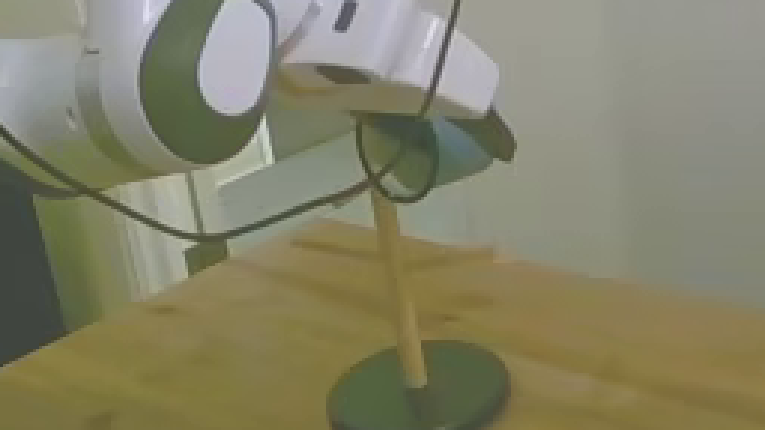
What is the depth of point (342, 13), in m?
0.712
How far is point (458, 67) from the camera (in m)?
0.728
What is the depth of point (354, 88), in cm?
78.4
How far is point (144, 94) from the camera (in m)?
0.604
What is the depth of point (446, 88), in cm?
72.1
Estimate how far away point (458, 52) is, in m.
0.728
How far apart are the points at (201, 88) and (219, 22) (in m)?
0.038
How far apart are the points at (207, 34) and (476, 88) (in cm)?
18.7
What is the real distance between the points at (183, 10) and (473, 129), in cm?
25.1
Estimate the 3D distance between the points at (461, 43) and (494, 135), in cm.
11.7
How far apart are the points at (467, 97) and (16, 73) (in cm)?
26.4
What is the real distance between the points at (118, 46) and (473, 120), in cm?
26.6
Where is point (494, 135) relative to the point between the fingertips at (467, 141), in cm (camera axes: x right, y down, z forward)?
2.0, -0.7, -5.6
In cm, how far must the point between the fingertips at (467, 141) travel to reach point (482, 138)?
6.5
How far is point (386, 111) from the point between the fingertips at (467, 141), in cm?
6.5
